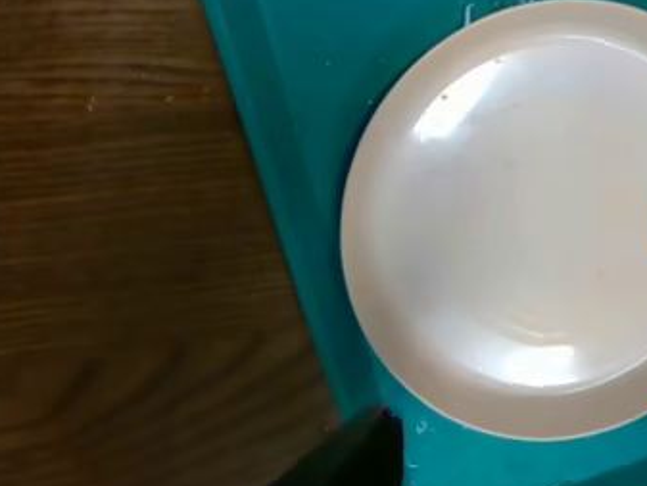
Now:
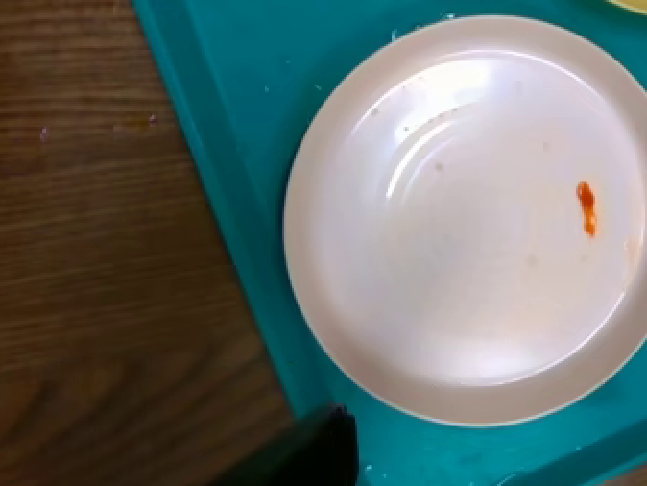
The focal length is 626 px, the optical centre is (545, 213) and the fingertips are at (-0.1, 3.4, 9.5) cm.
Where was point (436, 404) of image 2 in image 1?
[486, 413]
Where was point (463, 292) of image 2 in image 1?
[523, 297]
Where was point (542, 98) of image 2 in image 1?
[627, 93]
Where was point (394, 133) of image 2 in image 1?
[464, 122]
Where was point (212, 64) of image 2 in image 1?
[272, 34]
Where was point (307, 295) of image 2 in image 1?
[360, 292]
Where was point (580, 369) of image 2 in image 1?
[640, 384]
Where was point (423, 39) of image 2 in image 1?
[503, 22]
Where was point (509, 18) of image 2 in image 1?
[601, 2]
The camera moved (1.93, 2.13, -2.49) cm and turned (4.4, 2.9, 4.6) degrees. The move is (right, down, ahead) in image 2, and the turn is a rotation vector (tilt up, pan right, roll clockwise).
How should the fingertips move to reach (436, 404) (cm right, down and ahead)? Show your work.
Same point in image 1: (486, 413)
Lens distortion: small
Without the rotation = (486, 413) rotated by (-4.4, -2.9, -4.6) degrees = (471, 474)
Disparity in y = 474 - 404 = 70 px
Pixels from centre = 474 - 213 = 261 px
Depth = (focal length * move down - pixels from centre * move ahead) / disparity = (626 * 2.13 - 261 * (-2.49)) / 70 = (1333.38 - (-649.89)) / 70 = 1983.27 / 70 = 28.3 cm
Right of the camera = (x - centre x) * depth / focal length = (436 - 545) * 28.3 / 626 = -4.9 cm
Down from the camera = (y - centre y) * depth / focal length = (404 - 213) * 28.3 / 626 = 8.6 cm
From the fingertips = (right, down, depth) - fingertips = (-4.9, 8.6, 28.3) - (-0.1, 3.4, 9.5) = (-4.8, 5.2, 18.8) cm
Between the fingers? no
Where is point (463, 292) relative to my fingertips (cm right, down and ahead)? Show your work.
Same point in image 1: (523, 297)
Lens distortion: small
Without the rotation = (523, 297) rotated by (-4.4, -2.9, -4.6) degrees = (500, 350)
Disparity in y = 350 - 292 = 58 px
Pixels from centre = 350 - 213 = 137 px
Depth = (focal length * move down - pixels from centre * move ahead) / disparity = (626 * 2.13 - 137 * (-2.49)) / 58 = (1333.38 - (-341.13)) / 58 = 1674.51 / 58 = 28.9 cm
Right of the camera = (x - centre x) * depth / focal length = (463 - 545) * 28.9 / 626 = -3.8 cm
Down from the camera = (y - centre y) * depth / focal length = (292 - 213) * 28.9 / 626 = 3.6 cm
From the fingertips = (right, down, depth) - fingertips = (-3.8, 3.6, 28.9) - (-0.1, 3.4, 9.5) = (-3.7, 0.2, 19.4) cm
Between the fingers? no
